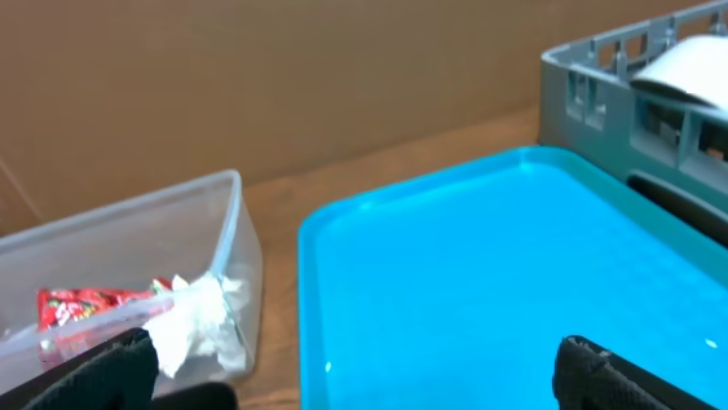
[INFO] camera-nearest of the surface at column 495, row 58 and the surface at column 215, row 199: the surface at column 215, row 199
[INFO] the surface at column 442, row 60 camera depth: 57.8 cm
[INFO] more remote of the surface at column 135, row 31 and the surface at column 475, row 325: the surface at column 135, row 31
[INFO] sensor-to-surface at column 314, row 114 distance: 59.5 cm
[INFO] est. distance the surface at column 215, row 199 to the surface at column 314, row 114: 23.3 cm
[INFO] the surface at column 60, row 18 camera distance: 50.6 cm
